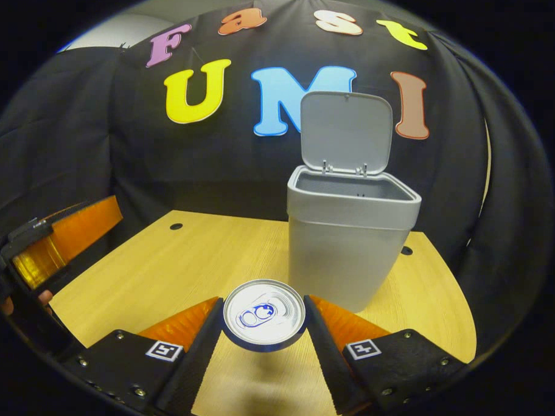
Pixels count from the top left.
Do you have the open garbage bin in sight? (Y/N)

Y.

